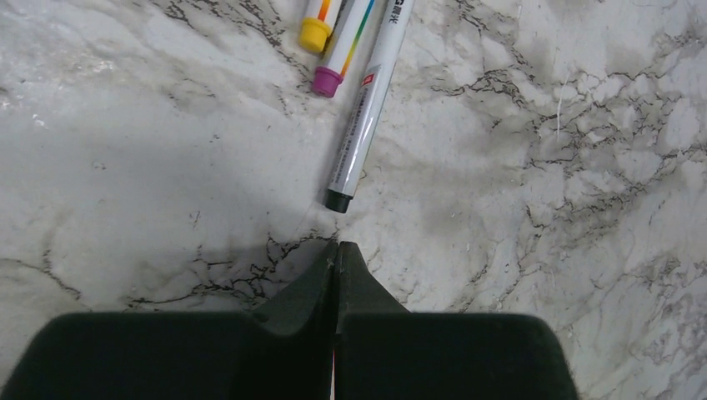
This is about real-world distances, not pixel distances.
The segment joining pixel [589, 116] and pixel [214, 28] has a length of nine inches.
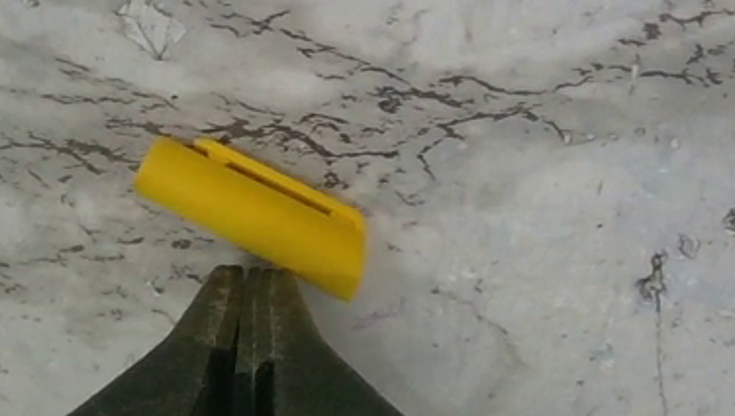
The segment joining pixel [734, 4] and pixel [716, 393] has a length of three inches.
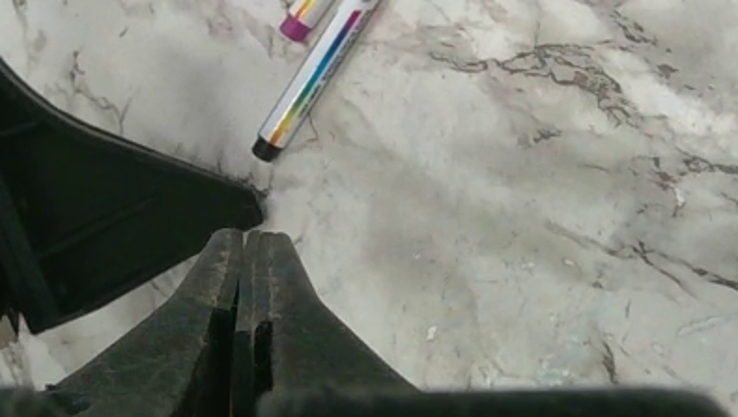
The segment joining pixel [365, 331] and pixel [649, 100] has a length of four inches.
